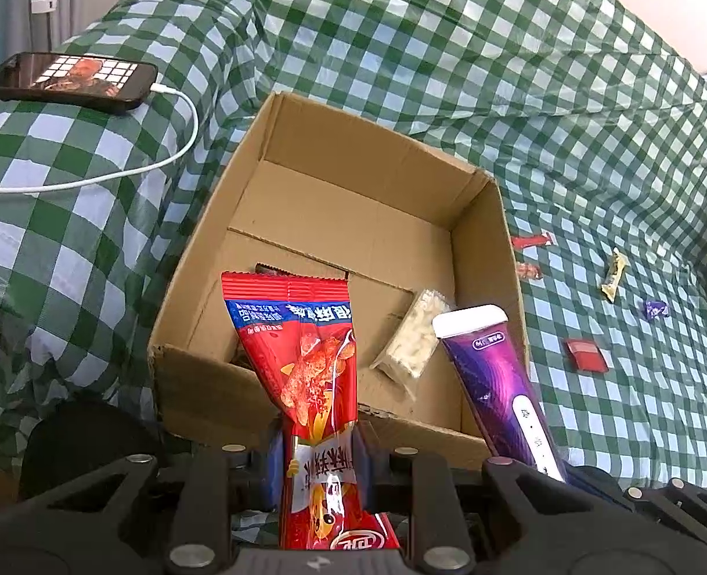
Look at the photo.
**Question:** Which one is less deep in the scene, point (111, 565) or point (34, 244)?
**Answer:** Point (111, 565).

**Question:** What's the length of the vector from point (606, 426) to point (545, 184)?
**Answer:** Approx. 48.9 cm.

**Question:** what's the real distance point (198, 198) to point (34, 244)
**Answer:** Approx. 27.5 cm.

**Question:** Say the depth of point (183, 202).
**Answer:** Approx. 47.1 cm.

